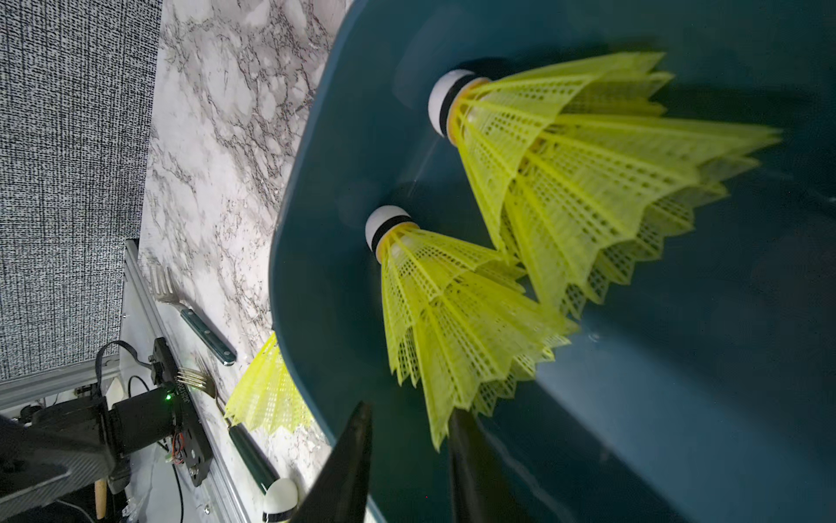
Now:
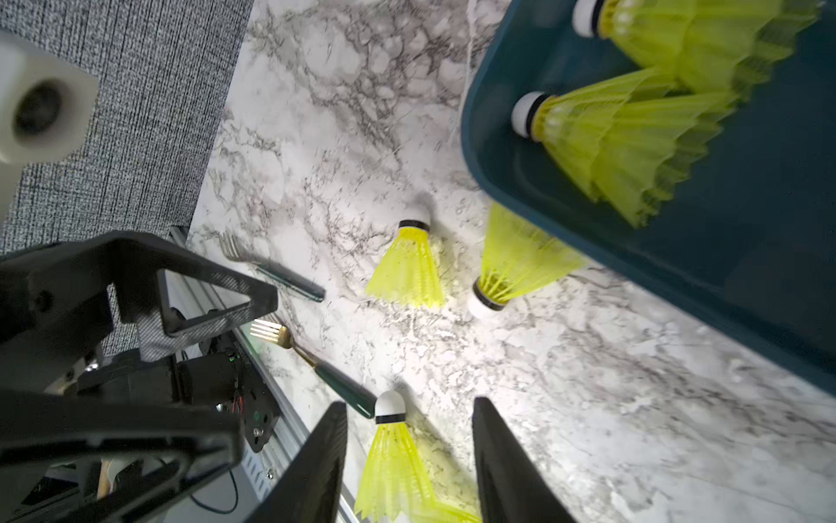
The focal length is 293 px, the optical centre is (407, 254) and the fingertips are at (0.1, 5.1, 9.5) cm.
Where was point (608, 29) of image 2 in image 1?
[457, 140]
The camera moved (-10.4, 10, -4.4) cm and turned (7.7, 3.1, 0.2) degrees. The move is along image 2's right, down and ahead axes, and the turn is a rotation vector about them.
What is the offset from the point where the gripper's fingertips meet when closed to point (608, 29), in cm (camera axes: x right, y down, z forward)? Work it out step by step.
Match in image 1: (457, 140)
Lens distortion: small
With the camera's turn undone = (457, 140) rotated by (-7.7, -3.1, -0.2) degrees = (439, 184)
Disparity in x = 439 - 608 = -169 px
Pixels from centre = 439 - 407 = 32 px
Depth = (focal length · move right - pixels from centre · move ahead) / disparity = (293 · (-10.4) - 32 · (-4.4)) / (-169) = (-3047.2 - (-140.8)) / (-169) = -2906.4 / (-169) = 17.2 cm
Right of the camera ≈ 11.9 cm
Down from the camera ≈ -12.3 cm
From the fingertips = (right, down, depth) - fingertips = (11.9, -12.3, 17.2) - (0.1, 5.1, 9.5) = (11.8, -17.4, 7.7) cm
If I closed now, would that point be between the fingertips? no
